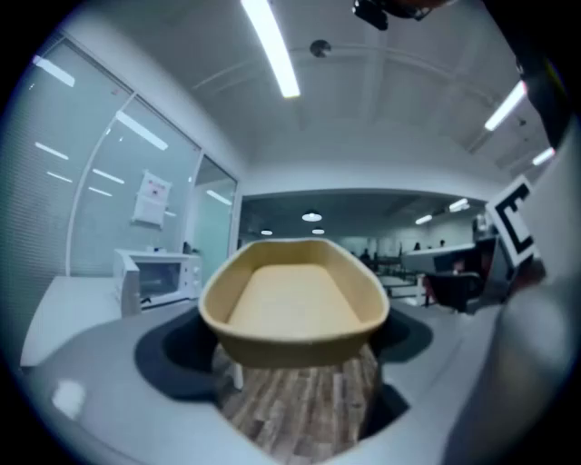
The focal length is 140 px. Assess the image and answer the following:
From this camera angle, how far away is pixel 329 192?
7.031 ft

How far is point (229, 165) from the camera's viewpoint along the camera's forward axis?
205.5 cm

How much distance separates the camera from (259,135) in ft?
8.625

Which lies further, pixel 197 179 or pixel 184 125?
pixel 197 179

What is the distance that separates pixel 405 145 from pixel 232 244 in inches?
142.54

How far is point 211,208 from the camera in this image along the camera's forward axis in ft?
7.420

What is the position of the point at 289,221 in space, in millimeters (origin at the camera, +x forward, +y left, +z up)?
(6208, 109, 505)

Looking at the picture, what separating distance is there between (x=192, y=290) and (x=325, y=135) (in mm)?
2975

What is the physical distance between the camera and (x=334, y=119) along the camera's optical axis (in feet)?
7.445

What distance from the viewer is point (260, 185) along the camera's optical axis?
94.40 inches

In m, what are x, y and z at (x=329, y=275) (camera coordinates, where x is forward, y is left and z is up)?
(0.139, -0.040, -0.046)

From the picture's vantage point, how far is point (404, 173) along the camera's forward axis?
5.910 ft

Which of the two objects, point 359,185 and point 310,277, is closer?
point 310,277

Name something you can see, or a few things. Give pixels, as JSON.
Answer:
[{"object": "microwave", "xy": [162, 275]}, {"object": "container", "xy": [292, 301]}]

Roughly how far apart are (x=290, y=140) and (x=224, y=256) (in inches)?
99.11

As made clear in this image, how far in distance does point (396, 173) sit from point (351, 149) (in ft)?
2.827

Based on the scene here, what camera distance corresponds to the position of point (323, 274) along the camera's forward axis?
5.60 inches

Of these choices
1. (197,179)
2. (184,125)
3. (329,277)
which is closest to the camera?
(329,277)
